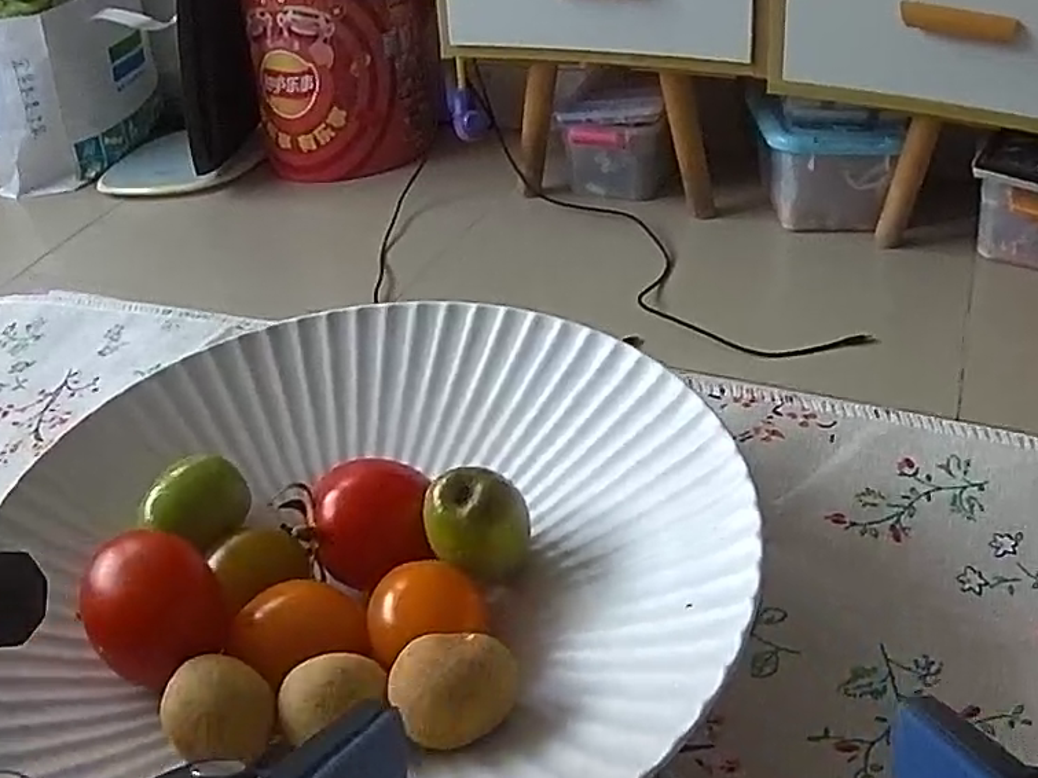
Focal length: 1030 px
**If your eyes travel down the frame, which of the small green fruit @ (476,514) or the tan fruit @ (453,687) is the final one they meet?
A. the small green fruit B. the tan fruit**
B. the tan fruit

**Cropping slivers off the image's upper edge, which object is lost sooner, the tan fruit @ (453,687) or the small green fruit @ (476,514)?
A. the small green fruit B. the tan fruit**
A. the small green fruit

